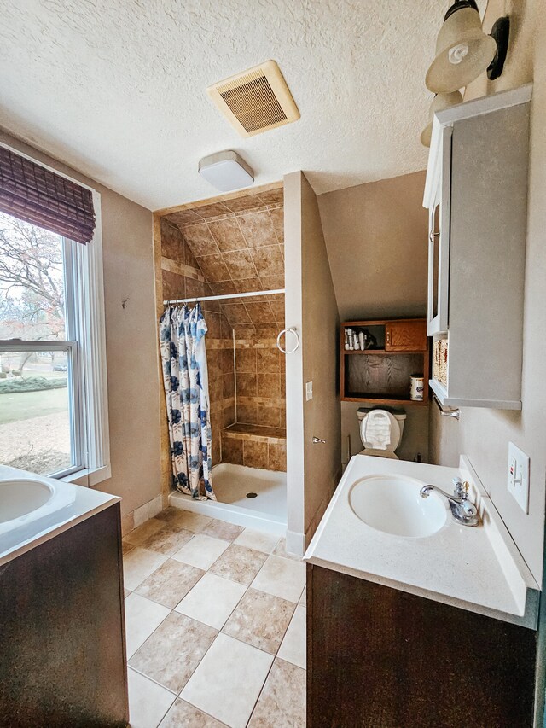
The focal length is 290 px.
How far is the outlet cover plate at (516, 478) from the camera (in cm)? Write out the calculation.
Edges: (509, 442), (526, 513)
Real size ≈ 17.8 cm
Size in pixels = √((526 - 509)² + (513 - 442)²) = 73 px
Depth = focal length · real size / size in pixels = 290 · 17.8 / 73 = 70.7 cm
